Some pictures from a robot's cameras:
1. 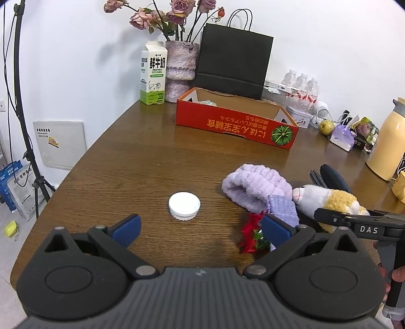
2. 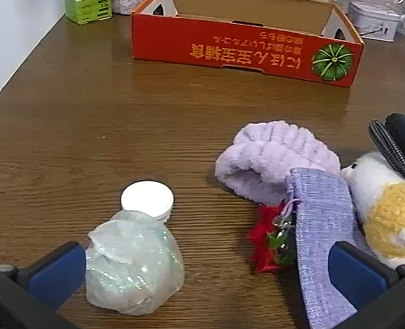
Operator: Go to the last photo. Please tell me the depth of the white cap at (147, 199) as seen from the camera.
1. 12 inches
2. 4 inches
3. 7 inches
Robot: 1.
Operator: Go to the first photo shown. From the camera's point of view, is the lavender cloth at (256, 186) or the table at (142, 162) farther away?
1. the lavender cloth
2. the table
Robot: 2.
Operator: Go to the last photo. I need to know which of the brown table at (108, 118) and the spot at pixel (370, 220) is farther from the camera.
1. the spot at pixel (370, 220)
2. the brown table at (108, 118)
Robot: 2.
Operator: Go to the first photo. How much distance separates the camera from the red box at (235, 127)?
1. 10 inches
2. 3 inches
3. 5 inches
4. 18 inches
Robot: 4.
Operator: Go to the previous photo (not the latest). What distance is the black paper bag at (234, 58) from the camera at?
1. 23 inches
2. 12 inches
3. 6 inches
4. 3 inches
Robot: 1.
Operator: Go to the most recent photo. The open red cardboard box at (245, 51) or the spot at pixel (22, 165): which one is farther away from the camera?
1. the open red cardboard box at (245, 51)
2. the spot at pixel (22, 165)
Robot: 1.
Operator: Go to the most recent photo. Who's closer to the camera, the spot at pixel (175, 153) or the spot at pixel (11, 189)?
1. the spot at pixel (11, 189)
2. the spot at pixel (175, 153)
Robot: 1.
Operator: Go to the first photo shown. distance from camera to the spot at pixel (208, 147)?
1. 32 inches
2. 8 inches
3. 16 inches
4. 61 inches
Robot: 3.
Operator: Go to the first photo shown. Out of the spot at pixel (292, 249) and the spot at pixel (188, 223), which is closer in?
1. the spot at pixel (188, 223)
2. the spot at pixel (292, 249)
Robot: 2.
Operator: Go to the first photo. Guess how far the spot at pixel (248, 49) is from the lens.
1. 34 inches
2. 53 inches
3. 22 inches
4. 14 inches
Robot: 3.
